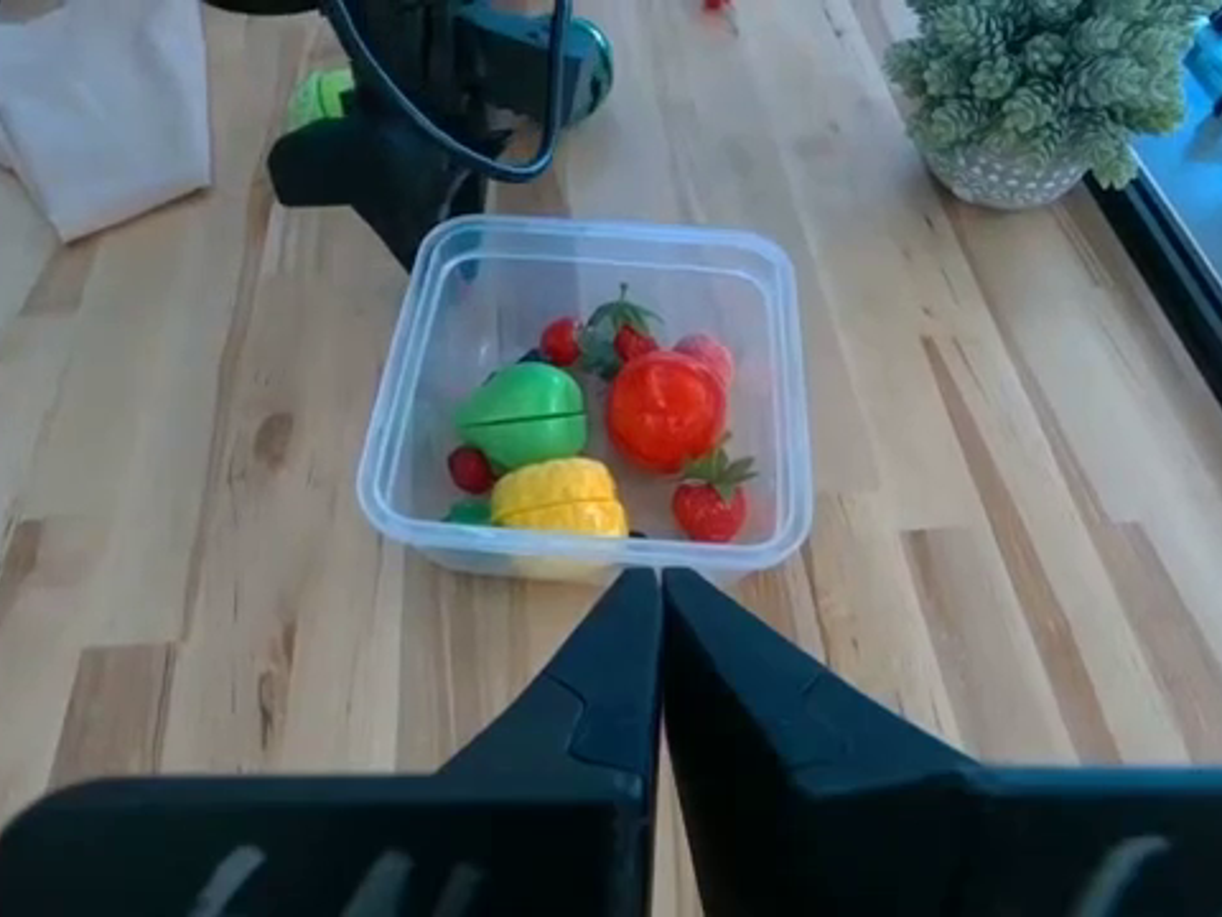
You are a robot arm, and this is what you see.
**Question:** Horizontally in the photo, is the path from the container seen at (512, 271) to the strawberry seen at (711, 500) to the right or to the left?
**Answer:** Right.

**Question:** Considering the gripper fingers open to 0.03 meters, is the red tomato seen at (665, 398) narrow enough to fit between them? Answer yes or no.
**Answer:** No.

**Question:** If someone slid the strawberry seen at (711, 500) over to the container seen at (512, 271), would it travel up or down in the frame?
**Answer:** Up.

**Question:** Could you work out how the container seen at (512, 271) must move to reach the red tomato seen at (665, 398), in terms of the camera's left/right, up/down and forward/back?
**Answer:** 0.070 meters to the right; 0.064 meters down; 0.037 meters back.

